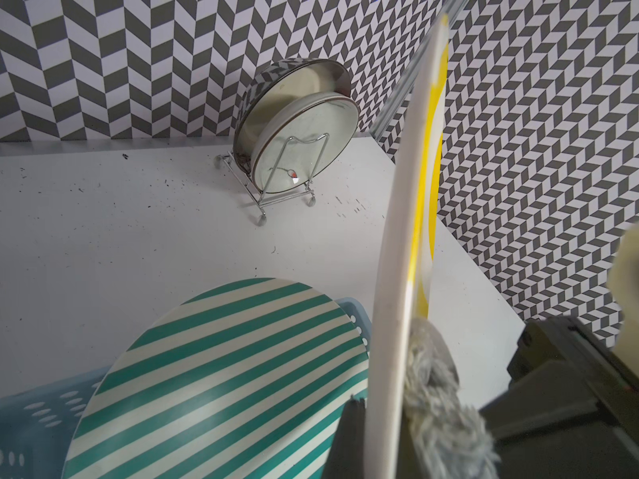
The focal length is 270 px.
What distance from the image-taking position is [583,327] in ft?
0.36

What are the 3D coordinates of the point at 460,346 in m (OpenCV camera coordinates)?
(0.280, 0.198, 0.493)

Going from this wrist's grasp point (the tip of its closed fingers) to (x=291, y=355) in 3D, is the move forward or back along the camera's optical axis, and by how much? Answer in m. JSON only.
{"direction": "forward", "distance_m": 0.178}

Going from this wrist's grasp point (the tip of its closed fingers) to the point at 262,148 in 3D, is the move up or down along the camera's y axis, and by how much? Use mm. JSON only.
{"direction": "up", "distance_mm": 156}

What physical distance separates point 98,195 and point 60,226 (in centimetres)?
5.5

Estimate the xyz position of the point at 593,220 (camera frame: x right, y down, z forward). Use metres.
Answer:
(0.601, -0.040, 0.525)

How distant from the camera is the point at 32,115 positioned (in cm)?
35.3

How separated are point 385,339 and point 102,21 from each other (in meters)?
0.43

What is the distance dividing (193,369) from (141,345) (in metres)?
0.04

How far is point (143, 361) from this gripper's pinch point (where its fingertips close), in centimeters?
19.7

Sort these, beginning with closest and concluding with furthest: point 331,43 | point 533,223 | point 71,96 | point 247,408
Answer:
point 247,408 < point 71,96 < point 331,43 < point 533,223

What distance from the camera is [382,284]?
0.07 m

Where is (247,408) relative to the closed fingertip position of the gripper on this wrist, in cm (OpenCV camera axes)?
(-7.3, 8.6, 14.7)

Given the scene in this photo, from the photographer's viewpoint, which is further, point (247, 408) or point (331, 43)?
point (331, 43)

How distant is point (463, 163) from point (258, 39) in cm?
54.7

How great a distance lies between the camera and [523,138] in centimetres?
58.0

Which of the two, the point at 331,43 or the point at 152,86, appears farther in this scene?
the point at 331,43

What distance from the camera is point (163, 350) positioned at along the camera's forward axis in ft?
0.75

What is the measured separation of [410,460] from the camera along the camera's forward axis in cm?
5.9

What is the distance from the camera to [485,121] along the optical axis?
0.62 meters

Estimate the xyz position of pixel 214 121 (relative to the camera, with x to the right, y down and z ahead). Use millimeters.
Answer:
(-175, -187, 494)

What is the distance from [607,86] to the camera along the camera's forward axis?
1.537 feet

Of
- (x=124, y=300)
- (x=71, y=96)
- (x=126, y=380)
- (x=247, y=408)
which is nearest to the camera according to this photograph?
(x=126, y=380)

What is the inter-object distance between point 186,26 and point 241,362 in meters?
0.39

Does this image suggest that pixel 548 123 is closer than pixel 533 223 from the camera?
Yes

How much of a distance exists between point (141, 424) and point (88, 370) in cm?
10.5

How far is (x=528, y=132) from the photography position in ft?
1.88
